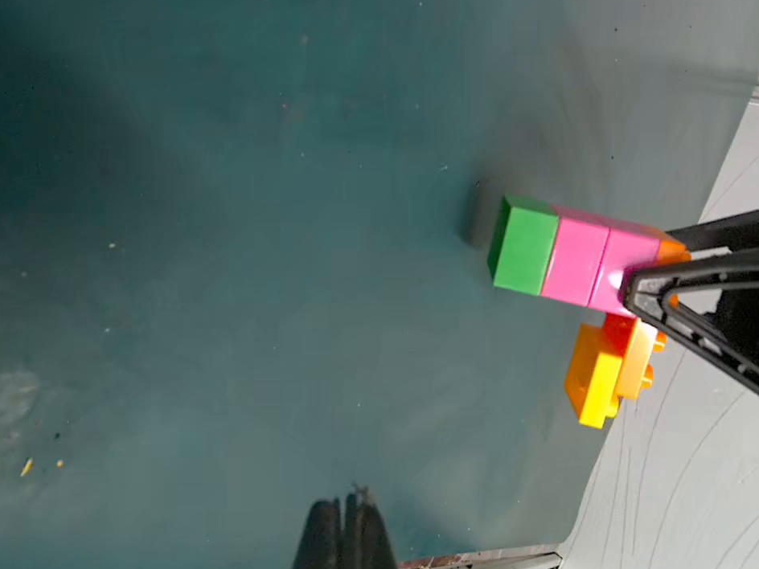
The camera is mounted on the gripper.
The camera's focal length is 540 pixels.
Let's figure out how wide the green brick near (526,223) is.
Options: 1.1 centimetres | 2.3 centimetres
Answer:
2.3 centimetres
Give me the longest visible dimension of the green brick near (526,223).
Options: 3.5 centimetres | 1.7 centimetres
Answer:
3.5 centimetres
Give the depth of the magenta square brick near (579,236) relative to the camera.
Options: 38.4 centimetres | 21.3 centimetres
Answer:
21.3 centimetres
